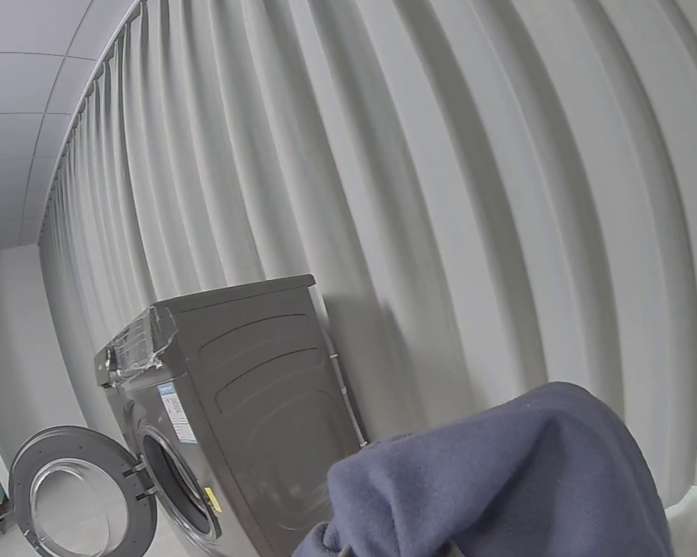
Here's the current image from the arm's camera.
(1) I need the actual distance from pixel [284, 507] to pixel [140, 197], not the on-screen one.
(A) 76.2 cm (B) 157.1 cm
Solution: B
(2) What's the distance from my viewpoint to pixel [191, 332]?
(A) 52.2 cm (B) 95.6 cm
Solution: A
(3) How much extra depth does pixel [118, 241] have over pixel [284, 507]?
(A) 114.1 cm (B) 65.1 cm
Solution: A
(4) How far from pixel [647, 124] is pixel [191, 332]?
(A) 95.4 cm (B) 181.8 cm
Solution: A
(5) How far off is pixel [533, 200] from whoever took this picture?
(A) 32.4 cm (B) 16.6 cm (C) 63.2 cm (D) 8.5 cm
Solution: C
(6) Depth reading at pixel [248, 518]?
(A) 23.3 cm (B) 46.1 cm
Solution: B
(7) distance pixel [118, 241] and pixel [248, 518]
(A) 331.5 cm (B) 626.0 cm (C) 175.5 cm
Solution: C
